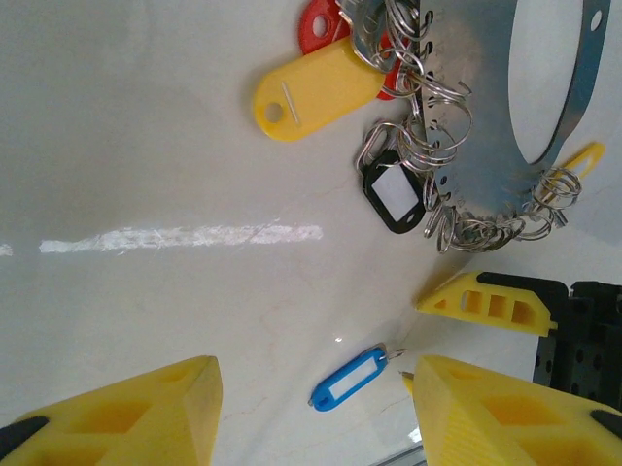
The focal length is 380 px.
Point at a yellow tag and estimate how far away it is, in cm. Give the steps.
Position in the image: (316, 87)
Endpoints: (256, 120), (363, 63)
Size in pixels = sqrt((363 - 256)**2 + (120 - 63)**2) = 121 px
True size ~ 3.9 cm
Depth = focal length * true size / size in pixels = 380 * 3.9 / 121 = 12.2 cm
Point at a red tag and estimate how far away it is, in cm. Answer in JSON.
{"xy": [321, 24], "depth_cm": 11.4}
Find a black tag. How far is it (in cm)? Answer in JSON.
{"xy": [394, 194], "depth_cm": 16.0}
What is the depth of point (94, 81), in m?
0.095
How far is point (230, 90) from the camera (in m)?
0.112
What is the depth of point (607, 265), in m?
0.337
